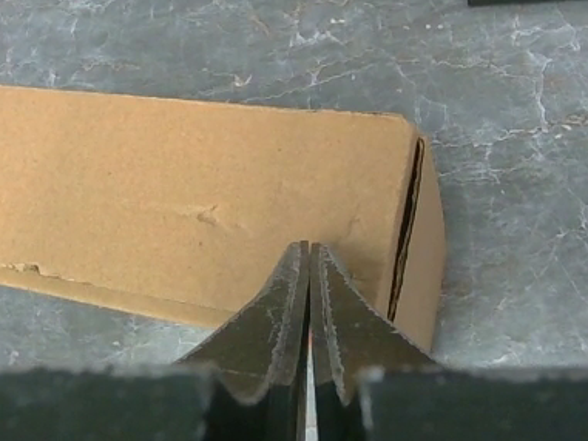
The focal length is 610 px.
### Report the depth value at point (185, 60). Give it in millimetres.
401

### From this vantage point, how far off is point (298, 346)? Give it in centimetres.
9.1

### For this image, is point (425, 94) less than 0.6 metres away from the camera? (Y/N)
Y

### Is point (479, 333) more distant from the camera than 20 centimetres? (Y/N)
Y

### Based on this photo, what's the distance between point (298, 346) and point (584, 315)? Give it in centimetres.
26.1

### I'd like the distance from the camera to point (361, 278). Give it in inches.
6.0

